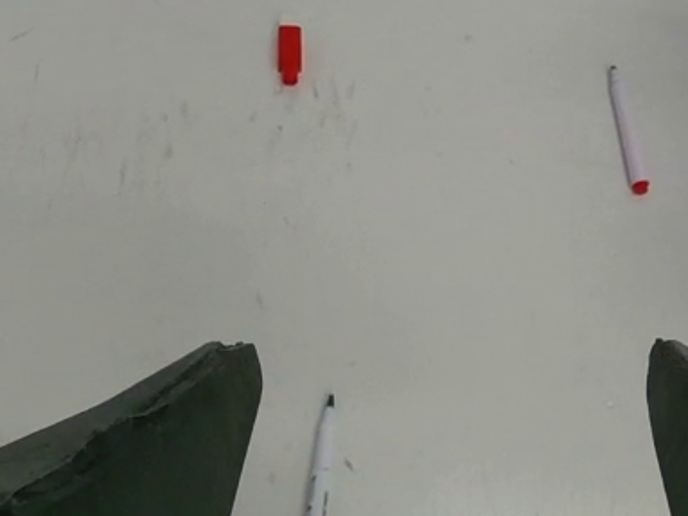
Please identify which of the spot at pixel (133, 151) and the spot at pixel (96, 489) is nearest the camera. The spot at pixel (96, 489)
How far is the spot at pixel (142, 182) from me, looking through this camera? About 41.0 centimetres
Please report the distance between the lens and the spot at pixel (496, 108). About 44.0 centimetres
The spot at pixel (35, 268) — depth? About 39.1 centimetres
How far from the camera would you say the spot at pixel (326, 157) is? About 42.1 centimetres
